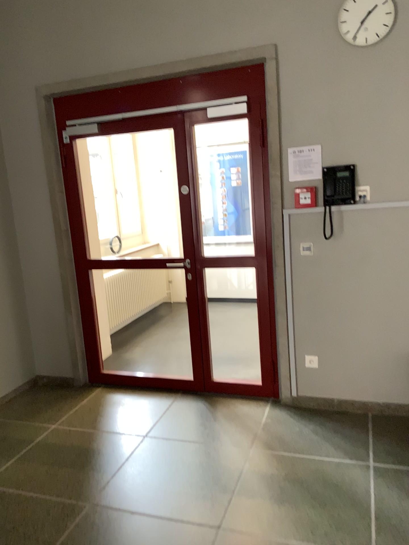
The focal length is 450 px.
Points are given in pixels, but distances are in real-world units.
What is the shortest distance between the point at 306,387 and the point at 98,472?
5.08 feet

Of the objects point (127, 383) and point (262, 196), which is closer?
point (262, 196)

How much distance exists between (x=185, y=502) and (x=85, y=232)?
2.26 metres

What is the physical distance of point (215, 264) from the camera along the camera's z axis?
3.43m

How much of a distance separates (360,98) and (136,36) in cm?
162

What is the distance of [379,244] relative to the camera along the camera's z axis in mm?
2932

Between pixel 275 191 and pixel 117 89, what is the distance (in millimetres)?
1424

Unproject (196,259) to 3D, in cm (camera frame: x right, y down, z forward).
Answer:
(-6, -5, 338)

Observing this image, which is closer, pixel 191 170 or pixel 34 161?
pixel 191 170

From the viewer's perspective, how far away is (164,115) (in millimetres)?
3295

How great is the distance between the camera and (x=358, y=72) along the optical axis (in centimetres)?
278

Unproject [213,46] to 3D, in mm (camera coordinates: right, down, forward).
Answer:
(64, -1481, 3041)

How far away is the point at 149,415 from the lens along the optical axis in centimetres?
329

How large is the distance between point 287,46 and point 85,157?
81.0 inches

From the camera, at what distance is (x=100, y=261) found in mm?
3787

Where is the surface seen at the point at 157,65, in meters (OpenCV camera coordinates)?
(-0.32, -1.42, 3.19)

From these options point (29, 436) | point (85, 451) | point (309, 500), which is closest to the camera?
point (309, 500)

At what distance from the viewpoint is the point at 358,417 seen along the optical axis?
3051 millimetres

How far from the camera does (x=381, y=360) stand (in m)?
3.06

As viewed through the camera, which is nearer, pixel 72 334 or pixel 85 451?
pixel 85 451

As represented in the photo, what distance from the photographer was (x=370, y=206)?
291 centimetres

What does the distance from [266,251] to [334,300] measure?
22.6 inches

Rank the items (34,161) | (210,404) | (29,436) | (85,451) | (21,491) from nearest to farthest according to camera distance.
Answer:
(21,491), (85,451), (29,436), (210,404), (34,161)
